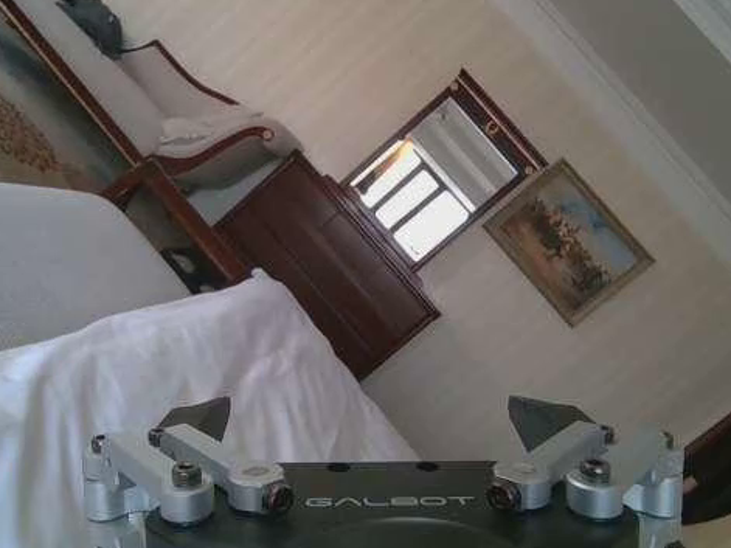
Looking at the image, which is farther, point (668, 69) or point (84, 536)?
point (668, 69)

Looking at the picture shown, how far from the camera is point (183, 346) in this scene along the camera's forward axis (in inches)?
38.56

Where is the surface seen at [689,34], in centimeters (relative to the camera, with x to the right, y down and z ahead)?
(142.1, -105.0, 271.7)

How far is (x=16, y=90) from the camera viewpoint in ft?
9.661

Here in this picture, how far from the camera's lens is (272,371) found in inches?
48.24

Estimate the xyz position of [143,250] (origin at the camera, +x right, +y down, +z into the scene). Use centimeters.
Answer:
(-59.7, -6.3, 161.7)

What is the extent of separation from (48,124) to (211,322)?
7.849 feet

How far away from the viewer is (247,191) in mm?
3479

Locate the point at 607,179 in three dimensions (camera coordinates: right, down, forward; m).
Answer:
(1.418, -0.558, 3.638)

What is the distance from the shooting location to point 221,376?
998 mm

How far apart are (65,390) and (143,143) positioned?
2652 mm

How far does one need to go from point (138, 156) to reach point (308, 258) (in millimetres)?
1009

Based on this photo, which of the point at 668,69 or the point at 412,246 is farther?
the point at 412,246

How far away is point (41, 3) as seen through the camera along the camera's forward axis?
307.3 cm

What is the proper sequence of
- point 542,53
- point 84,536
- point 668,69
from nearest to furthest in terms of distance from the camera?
point 84,536, point 668,69, point 542,53

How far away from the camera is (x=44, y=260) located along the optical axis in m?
1.141

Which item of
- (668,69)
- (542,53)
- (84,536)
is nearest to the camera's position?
(84,536)

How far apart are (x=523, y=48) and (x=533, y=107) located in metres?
0.351

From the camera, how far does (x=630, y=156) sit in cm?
362.5

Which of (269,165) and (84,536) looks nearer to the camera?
(84,536)

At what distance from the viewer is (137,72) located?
3.614 m

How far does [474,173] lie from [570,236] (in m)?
0.682

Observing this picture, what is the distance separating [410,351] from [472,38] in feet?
6.268
